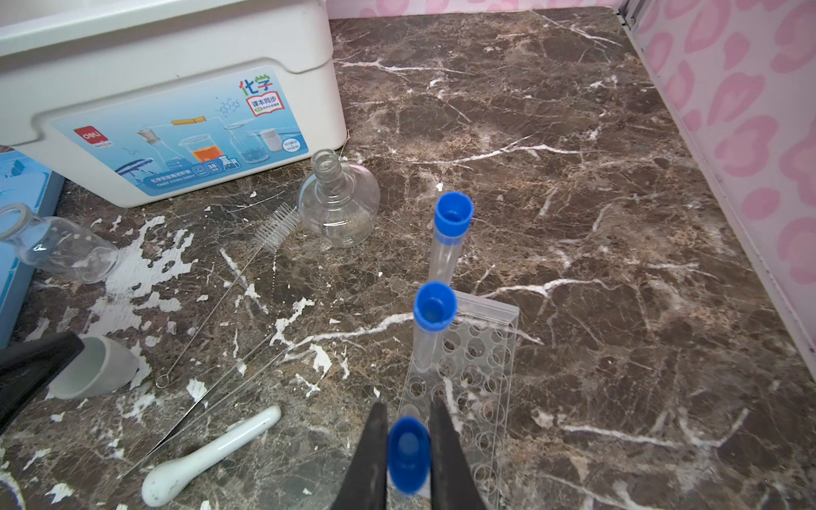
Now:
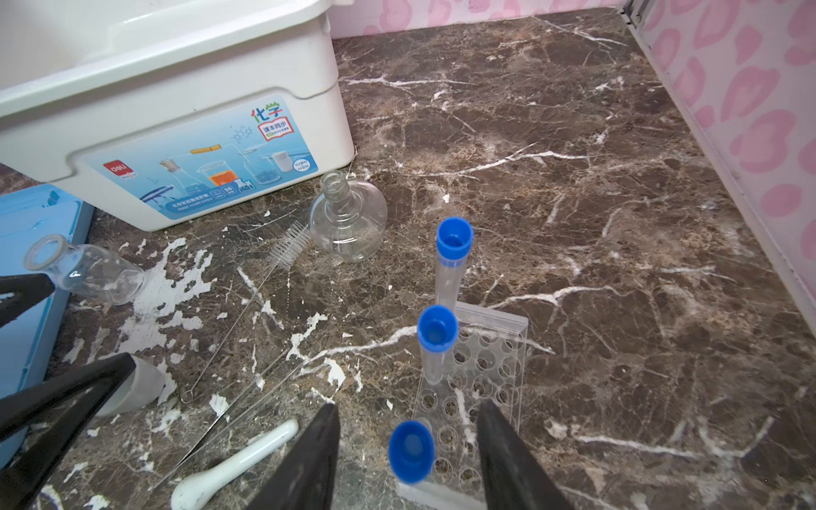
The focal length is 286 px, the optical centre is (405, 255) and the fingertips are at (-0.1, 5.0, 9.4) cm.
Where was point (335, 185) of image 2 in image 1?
[326, 164]
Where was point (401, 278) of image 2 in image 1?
[392, 265]
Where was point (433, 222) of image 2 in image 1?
[425, 210]
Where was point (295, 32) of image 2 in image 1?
[289, 0]
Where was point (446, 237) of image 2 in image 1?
[445, 213]
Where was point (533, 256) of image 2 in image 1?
[524, 248]
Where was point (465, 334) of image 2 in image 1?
[455, 322]
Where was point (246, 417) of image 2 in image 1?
[226, 403]
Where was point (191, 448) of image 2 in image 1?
[166, 434]
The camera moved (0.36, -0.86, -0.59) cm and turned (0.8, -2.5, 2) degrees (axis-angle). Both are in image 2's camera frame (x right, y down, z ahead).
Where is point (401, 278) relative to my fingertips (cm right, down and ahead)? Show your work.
In image 1: (392, 265)
Lens distortion: small
With the camera's turn undone = (392, 265) rotated by (-0.8, 2.5, -2) degrees = (405, 269)
Parallax in y = 269 - 278 = -9 px, too small to triangulate
Depth ~ 29.4 cm
Right of the camera ~ -0.4 cm
Down from the camera ~ 2.1 cm
From the fingertips = (right, down, depth) - fingertips = (-0.4, 2.1, 29.4) - (-0.1, 5.0, 9.4) = (-0.3, -2.9, 20.0) cm
Is that point where the fingertips would close? no
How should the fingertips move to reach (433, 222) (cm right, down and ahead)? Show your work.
In image 1: (425, 210)
Lens distortion: small
With the camera's turn undone = (425, 210) rotated by (-0.8, 2.5, -2) degrees = (436, 213)
Parallax in y = 213 - 222 = -9 px, too small to triangulate
Depth ~ 31.9 cm
Right of the camera ~ 3.1 cm
Down from the camera ~ -3.5 cm
From the fingertips = (right, down, depth) - fingertips = (3.1, -3.5, 31.9) - (-0.1, 5.0, 9.4) = (3.2, -8.5, 22.5) cm
Is that point where the fingertips would close? no
